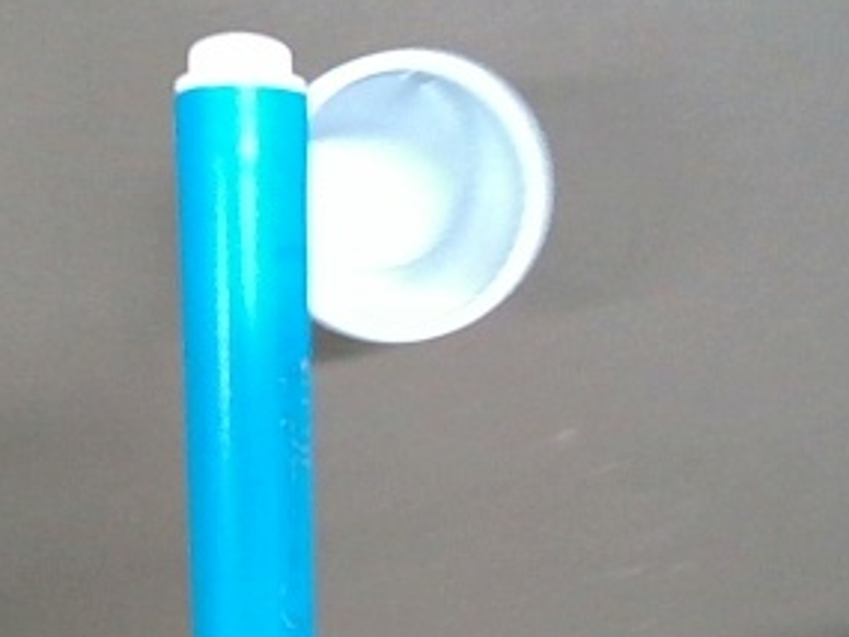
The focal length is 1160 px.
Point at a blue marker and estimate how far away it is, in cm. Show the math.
Location: (236, 96)
Edge pixels: (190, 566), (310, 564)
Size in the image = √((310 − 190)² + (566 − 564)²) = 120 px
Physical size ≈ 1.4 cm
Depth = focal length × physical size ÷ size in the image = 1160 × 1.4 ÷ 120 = 13.5 cm
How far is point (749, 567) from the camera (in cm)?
53.0
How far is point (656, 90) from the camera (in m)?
0.454
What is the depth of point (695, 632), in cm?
54.0
